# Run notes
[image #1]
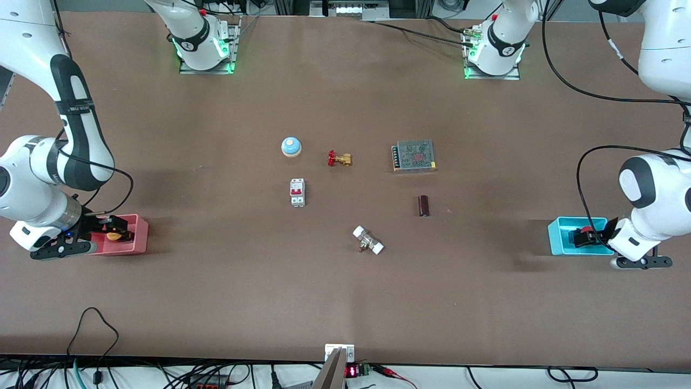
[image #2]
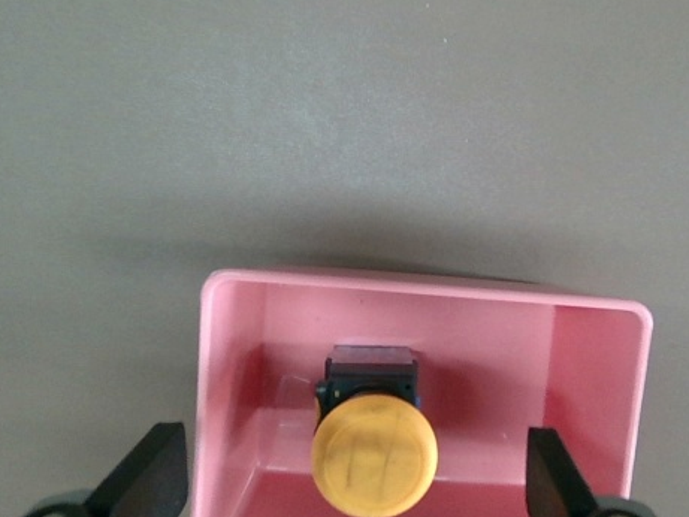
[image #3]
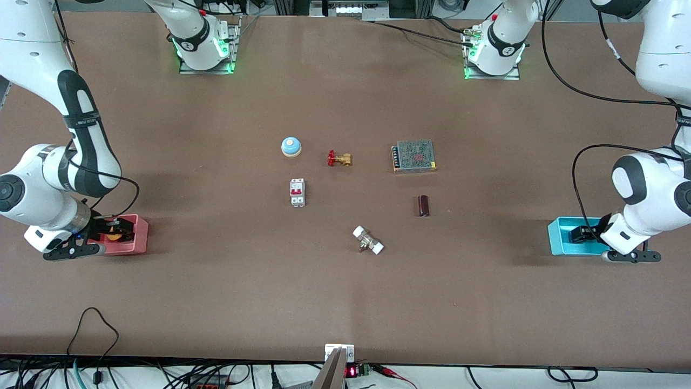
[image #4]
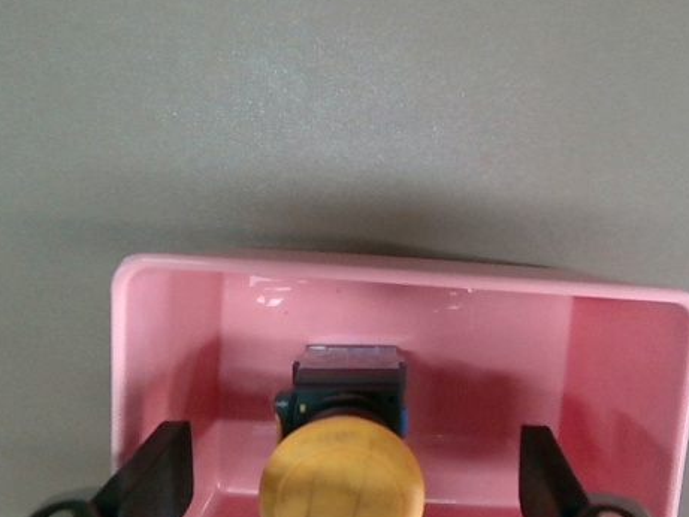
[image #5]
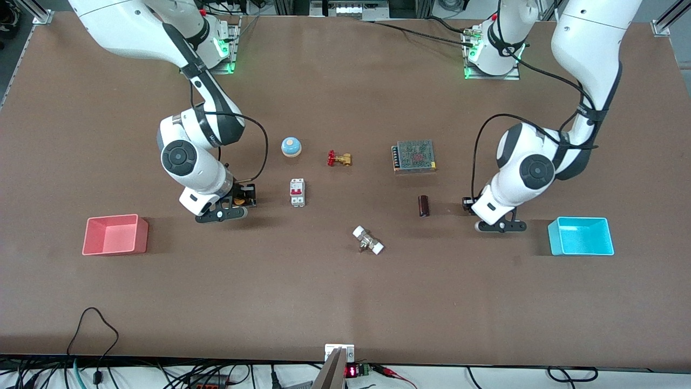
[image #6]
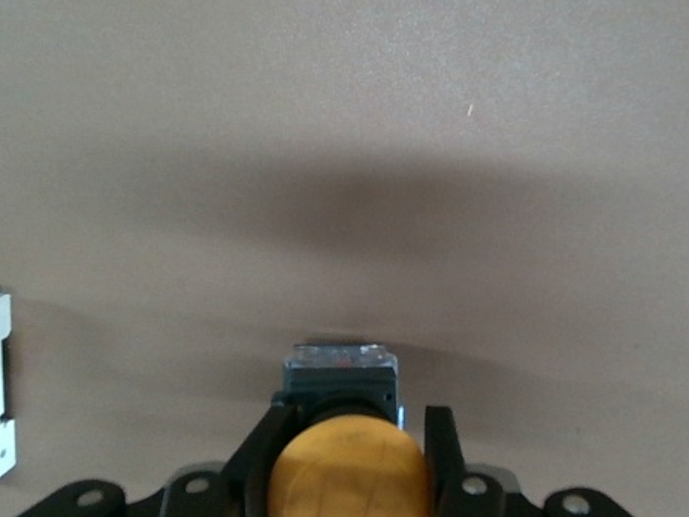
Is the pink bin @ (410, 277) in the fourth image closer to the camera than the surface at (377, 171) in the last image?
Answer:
yes
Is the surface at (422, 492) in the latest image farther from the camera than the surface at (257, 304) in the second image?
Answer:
no
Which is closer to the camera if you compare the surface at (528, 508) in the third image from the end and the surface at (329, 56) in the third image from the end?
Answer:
the surface at (528, 508) in the third image from the end
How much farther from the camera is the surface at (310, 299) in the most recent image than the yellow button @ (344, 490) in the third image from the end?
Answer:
79 mm
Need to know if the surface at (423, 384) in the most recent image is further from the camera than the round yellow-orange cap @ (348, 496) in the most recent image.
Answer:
yes
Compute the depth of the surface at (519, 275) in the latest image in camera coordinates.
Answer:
about 201 mm
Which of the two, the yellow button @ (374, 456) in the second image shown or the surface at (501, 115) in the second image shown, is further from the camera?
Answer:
the surface at (501, 115) in the second image shown
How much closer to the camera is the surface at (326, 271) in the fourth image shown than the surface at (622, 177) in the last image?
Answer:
45 mm
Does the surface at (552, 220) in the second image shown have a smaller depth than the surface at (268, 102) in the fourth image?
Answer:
no
